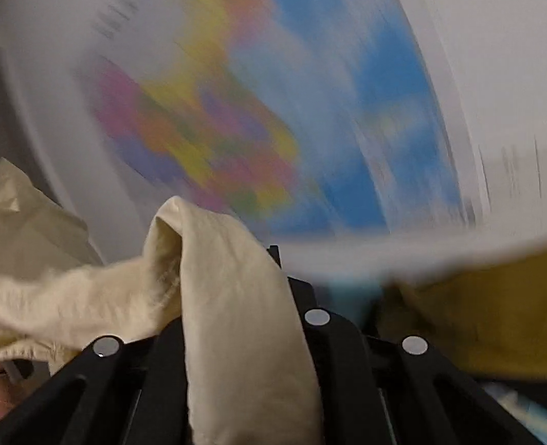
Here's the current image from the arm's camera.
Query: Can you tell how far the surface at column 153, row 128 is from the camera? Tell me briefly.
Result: Around 63.6 centimetres.
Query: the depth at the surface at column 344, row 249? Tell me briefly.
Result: 58.4 centimetres.
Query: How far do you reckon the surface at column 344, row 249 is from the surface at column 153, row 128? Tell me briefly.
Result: Looks like 46.8 centimetres.
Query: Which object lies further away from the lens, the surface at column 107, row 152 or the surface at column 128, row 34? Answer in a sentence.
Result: I'd go with the surface at column 107, row 152.
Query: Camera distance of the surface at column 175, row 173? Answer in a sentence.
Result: I'd estimate 68.0 centimetres.
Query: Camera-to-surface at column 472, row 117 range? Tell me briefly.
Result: 34.2 centimetres.
